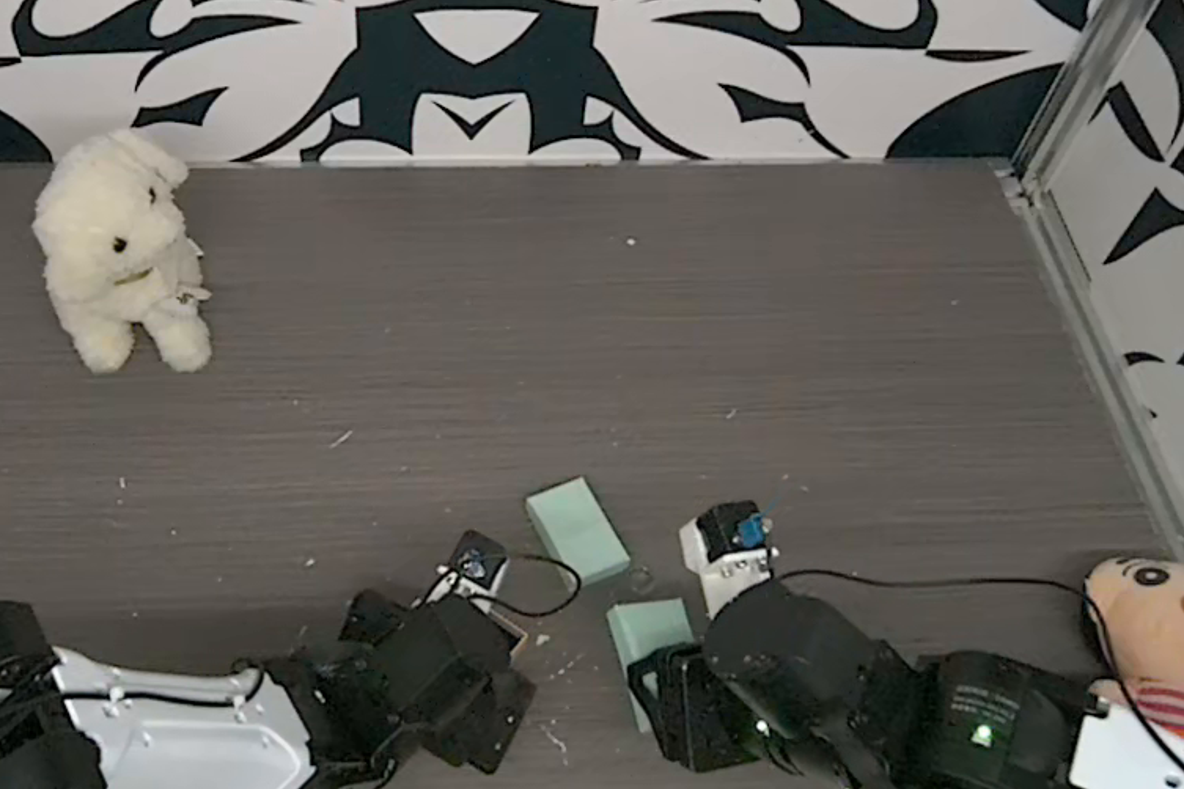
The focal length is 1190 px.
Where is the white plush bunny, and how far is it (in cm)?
(123, 260), 95.1 cm
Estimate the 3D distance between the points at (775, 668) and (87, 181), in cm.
62.7
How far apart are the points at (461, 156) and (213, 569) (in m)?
0.522
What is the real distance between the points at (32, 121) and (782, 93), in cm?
77.1
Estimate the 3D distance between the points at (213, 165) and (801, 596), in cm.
84.0
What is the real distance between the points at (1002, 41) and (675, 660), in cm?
77.8
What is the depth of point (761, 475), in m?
1.014
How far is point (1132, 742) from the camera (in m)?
0.522
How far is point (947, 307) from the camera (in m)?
1.125
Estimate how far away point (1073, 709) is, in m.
0.537
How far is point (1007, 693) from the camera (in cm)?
54.9
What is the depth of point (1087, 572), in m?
0.893
